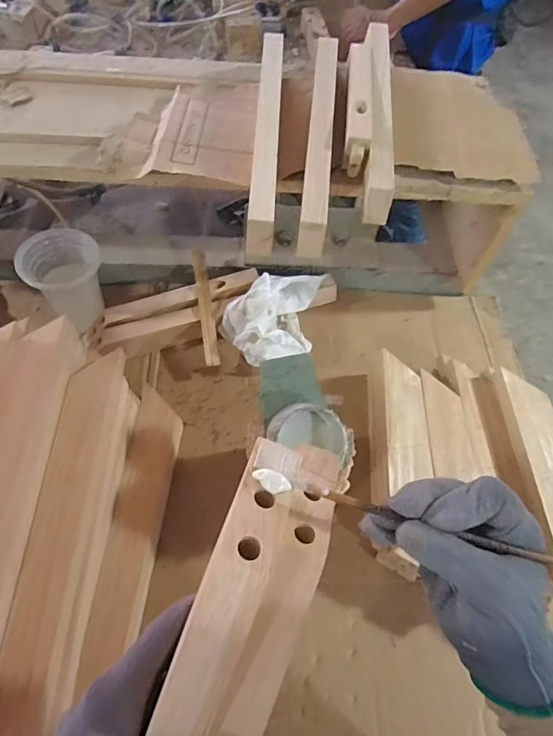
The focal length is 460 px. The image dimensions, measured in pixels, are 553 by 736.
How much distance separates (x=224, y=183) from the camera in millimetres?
626

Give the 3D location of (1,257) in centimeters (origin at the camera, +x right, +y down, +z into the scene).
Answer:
(-49.2, -19.7, 81.7)

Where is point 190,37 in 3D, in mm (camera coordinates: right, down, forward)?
(-230, -888, 1228)

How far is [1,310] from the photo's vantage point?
79.7cm

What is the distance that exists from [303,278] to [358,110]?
26.9 cm

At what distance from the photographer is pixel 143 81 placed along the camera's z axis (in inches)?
29.57

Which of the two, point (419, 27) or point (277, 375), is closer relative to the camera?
point (277, 375)

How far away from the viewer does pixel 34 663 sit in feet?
1.38

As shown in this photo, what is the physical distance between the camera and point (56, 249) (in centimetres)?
69.8

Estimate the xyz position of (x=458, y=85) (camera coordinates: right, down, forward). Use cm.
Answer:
(30.5, -47.4, 76.6)

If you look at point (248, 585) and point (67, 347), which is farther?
point (67, 347)

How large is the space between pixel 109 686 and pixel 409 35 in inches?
57.93

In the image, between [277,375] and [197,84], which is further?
[197,84]

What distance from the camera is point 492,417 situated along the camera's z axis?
64.9 centimetres

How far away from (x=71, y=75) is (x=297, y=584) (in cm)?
86.2

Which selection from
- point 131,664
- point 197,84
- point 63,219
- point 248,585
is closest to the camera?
point 248,585

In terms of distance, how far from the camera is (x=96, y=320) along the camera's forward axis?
75.0 cm

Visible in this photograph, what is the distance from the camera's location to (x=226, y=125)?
679 millimetres

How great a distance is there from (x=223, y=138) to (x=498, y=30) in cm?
102.3

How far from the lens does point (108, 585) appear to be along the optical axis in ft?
1.75

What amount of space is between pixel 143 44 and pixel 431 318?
1051 millimetres

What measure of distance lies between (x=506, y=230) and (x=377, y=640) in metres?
0.61

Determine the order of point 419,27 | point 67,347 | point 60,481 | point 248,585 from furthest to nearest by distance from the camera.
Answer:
1. point 419,27
2. point 67,347
3. point 60,481
4. point 248,585
